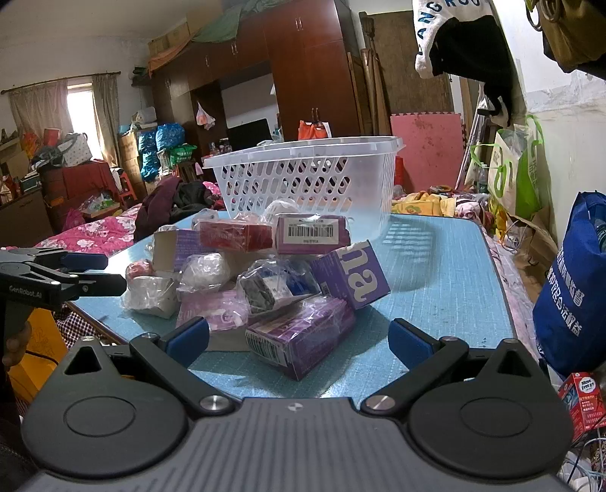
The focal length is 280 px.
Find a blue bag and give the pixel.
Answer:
(572, 295)

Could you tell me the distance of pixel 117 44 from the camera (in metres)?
2.619

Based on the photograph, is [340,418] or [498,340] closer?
[340,418]

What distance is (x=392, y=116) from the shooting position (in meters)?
2.451

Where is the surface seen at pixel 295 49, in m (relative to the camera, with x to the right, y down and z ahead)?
(-0.038, -1.922, 2.158)

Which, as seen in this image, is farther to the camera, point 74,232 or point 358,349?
point 74,232

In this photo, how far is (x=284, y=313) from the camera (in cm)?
18.7

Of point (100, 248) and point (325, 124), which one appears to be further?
point (325, 124)

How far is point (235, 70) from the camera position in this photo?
8.248 feet

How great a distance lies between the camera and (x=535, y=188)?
2.378 feet

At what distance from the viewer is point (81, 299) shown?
0.975 feet

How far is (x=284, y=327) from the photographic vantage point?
17.2 centimetres

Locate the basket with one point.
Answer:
[307,182]

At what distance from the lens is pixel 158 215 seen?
129.0 cm

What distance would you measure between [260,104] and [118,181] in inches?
80.85

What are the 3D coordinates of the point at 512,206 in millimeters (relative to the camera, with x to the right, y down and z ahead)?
(724, -160, 756)

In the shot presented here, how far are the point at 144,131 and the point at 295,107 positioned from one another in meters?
2.083

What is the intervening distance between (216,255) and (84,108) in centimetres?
416.3

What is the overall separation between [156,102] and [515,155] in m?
4.049
